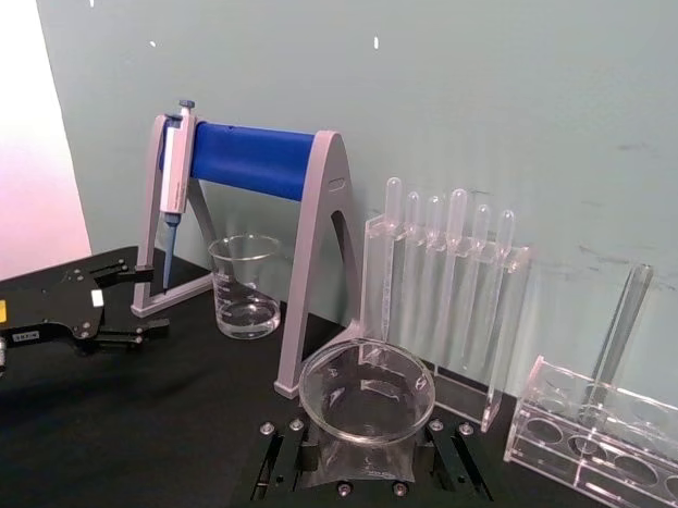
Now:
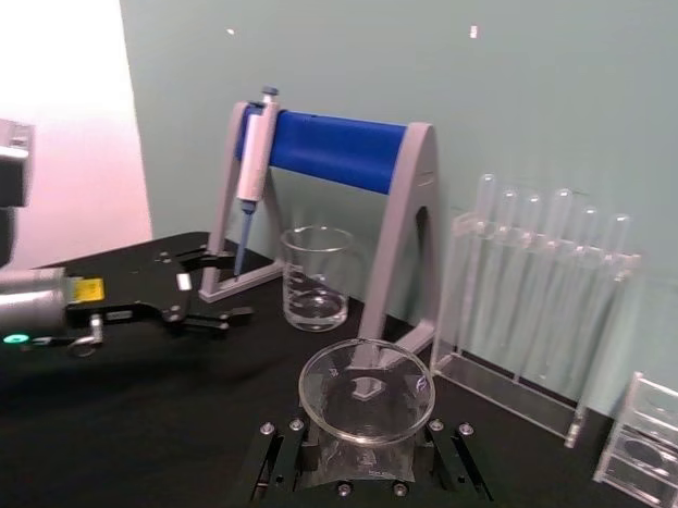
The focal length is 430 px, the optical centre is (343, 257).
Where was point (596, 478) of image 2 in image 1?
[506, 458]
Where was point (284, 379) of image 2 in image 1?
[213, 387]
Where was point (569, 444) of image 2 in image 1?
[484, 428]
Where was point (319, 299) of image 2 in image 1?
[253, 307]
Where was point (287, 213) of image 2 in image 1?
[220, 224]
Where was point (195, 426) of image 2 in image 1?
[117, 442]
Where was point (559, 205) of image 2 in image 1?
[456, 204]
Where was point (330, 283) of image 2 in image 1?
[262, 290]
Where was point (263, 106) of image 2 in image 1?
[180, 118]
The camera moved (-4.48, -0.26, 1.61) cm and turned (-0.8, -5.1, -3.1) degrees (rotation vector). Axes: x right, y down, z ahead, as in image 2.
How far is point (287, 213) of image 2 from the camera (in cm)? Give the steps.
Same point in image 1: (220, 224)
Lens distortion: small
With the camera's turn undone = (220, 224) rotated by (0.8, 5.1, 3.1) degrees = (262, 213)
Disparity in x = 262 - 287 = -25 px
Pixels from centre = 262 - 343 = -81 px
Depth = (focal length · move right - pixels from centre · move ahead) / disparity = (430 · (-4.48) - (-81) · 1.61) / (-25) = (-1926.4 - (-130.41)) / (-25) = -1795.99 / (-25) = 71.8 cm
